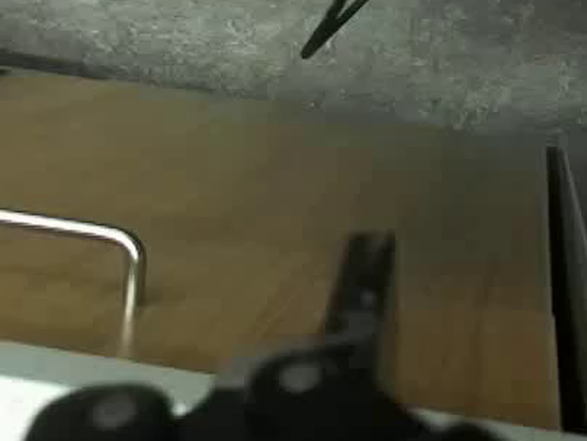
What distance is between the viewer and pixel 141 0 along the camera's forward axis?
51.31 inches

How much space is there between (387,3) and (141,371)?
93.6cm

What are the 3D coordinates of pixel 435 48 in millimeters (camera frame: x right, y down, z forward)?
(164, -200, 1222)

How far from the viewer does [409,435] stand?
0.102m

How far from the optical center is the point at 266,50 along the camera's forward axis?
4.182ft

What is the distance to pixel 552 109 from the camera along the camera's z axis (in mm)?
1200

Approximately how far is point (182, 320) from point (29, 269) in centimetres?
8.0

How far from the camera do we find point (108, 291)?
462 millimetres

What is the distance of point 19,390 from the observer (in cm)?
34.9

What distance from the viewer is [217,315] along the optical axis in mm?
454

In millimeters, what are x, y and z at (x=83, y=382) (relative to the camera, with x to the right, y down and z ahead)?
(-63, 49, 347)

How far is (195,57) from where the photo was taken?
1299 mm

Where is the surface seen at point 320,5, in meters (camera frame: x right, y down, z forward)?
(0.032, -0.253, 1.248)

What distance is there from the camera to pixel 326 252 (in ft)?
1.855
